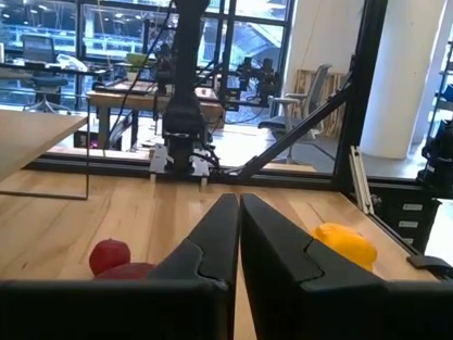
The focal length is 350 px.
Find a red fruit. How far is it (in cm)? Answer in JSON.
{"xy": [111, 254], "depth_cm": 39.5}
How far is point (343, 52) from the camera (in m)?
3.82
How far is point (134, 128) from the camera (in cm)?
299.5
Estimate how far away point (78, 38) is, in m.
4.02
